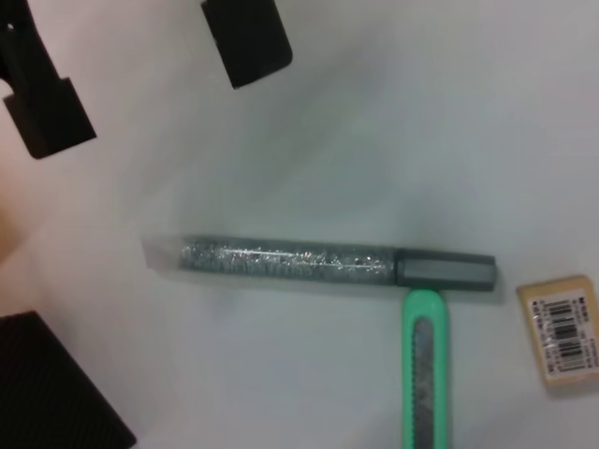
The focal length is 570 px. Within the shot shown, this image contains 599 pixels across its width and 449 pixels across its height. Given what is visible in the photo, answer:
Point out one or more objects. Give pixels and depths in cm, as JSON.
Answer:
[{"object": "glue", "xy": [318, 262], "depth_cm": 20.4}]

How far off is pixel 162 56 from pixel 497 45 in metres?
0.13

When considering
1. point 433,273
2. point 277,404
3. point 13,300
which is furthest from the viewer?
point 13,300

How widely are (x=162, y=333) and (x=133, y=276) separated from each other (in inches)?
1.04

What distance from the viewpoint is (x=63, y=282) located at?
0.24 metres

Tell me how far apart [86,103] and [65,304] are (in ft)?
0.28

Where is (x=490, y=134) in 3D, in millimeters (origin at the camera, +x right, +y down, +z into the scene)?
(69, -33, 201)

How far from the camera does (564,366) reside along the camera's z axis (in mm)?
183

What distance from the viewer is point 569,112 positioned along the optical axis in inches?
7.70

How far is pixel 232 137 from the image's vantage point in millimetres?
225

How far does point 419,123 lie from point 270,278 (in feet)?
0.26

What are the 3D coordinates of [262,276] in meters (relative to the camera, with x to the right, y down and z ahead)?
(-0.012, 0.019, 0.221)

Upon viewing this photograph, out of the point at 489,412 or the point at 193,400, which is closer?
the point at 489,412

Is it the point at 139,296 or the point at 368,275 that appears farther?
the point at 139,296

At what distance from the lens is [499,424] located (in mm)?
199

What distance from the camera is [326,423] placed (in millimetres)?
214

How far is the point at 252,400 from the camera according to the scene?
0.724 ft

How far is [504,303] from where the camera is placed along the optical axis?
0.654 ft
